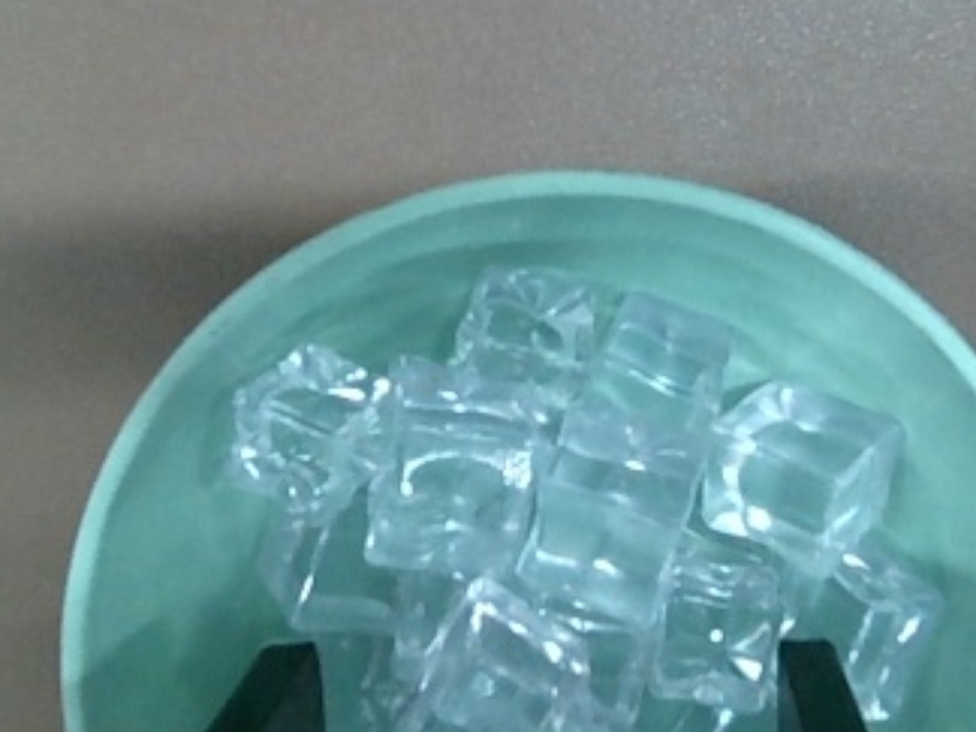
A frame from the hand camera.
Horizontal direction the ice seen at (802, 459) must be moved in the image to align with the gripper: left.
In the frame, the pale green bowl seen at (167, 613) relative to the ice is on the left.
Considering only the image's vertical axis, the way the pale green bowl seen at (167, 613) lies from the ice is down.
